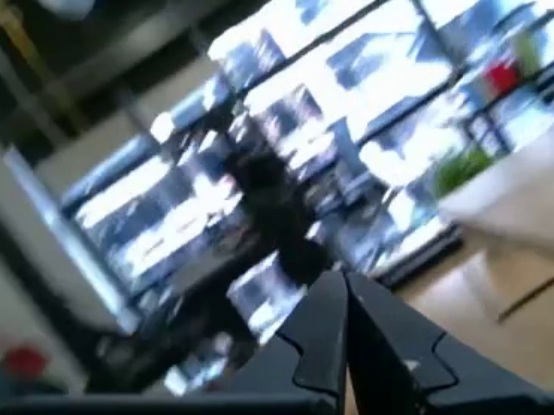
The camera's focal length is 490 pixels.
Which is further off, the spot at [160, 320] or the spot at [223, 73]? spot at [223, 73]
Which is further off, the spot at [162, 266] or the spot at [447, 217]? spot at [162, 266]
Taking depth into account, what's the distance between the spot at [162, 266] and the spot at [160, 320]? I need it in m. Just the number. 2.63
Distance of the spot at [378, 200] from camera < 7 meters? Return a boolean. True
need distance the spot at [447, 217] to the spot at [90, 218]
I need it in m. Just the number. 3.74
